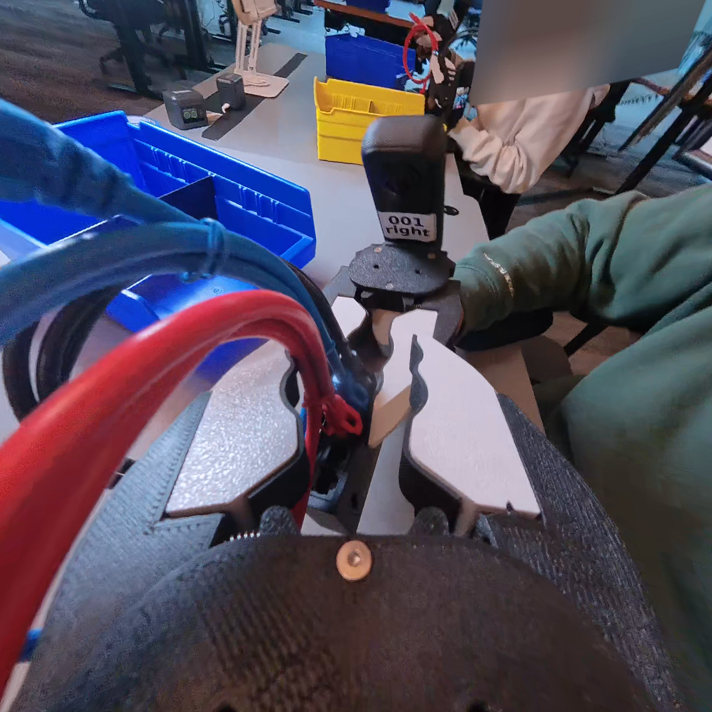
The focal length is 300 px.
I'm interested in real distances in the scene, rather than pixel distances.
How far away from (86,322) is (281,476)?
0.208 feet

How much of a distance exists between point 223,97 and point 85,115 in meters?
2.298

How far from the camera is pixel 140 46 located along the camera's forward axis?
243.9 cm

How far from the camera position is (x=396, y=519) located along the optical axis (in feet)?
0.796

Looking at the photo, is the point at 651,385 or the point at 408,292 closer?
the point at 408,292

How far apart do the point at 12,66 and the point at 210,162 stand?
387.6 centimetres

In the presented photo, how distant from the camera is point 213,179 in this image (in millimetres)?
367

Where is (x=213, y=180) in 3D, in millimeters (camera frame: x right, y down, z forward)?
(-176, -216, 367)

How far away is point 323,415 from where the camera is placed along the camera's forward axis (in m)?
0.141

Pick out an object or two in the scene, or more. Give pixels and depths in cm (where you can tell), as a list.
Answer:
- red cord [154,346]
- switch [339,485]: 15.1 cm
- blue divided bin [250,216]: 37.6 cm

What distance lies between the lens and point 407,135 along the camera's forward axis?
0.493 ft

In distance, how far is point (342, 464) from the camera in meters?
0.157

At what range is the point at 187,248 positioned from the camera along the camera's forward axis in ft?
0.214

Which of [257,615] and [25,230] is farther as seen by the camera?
[25,230]

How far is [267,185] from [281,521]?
37.3 cm

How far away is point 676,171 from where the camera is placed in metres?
3.074

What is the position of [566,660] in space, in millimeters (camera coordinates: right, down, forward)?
(28, 41, 40)

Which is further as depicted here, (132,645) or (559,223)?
(559,223)
